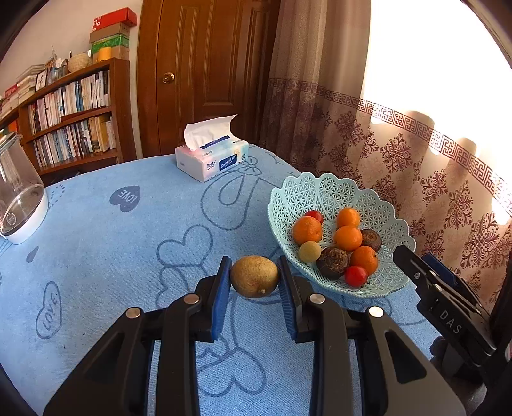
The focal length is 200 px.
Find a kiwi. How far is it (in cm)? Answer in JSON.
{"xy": [254, 276], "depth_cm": 10.5}
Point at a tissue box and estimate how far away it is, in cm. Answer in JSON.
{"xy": [213, 160], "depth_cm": 33.8}
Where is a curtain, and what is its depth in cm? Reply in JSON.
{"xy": [400, 153], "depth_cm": 51.3}
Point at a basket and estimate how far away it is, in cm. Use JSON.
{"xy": [339, 192], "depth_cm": 30.8}
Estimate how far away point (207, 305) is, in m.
0.08
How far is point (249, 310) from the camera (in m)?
0.18
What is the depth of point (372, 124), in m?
0.51
